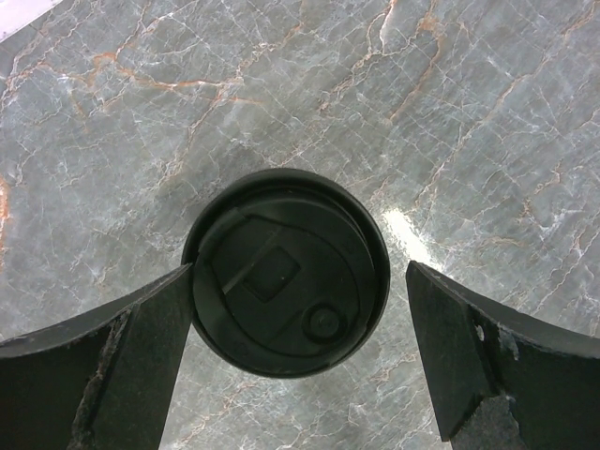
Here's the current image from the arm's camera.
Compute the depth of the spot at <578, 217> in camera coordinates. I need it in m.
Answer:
0.260 m or so.
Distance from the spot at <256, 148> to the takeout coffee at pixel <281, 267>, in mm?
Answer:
Somewhere around 120 mm.
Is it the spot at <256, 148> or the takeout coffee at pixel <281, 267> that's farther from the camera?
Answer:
The spot at <256, 148> lies farther out.
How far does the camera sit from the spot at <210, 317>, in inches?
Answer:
Depth: 5.8 in.
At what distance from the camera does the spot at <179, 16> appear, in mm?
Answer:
It's about 229 mm away.
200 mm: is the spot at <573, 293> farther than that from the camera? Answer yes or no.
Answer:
yes
